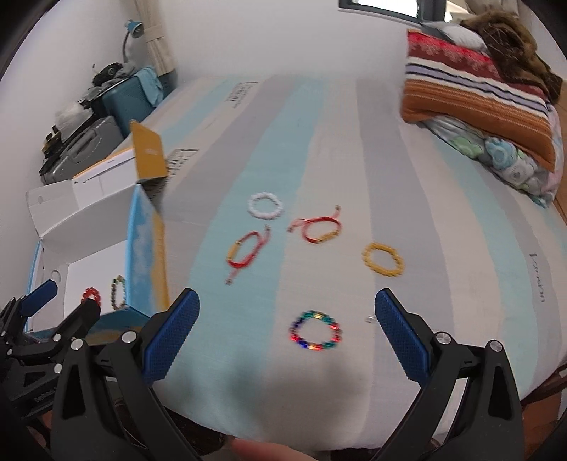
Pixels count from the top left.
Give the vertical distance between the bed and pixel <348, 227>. Roughly 0 mm
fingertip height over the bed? Roughly 183 mm
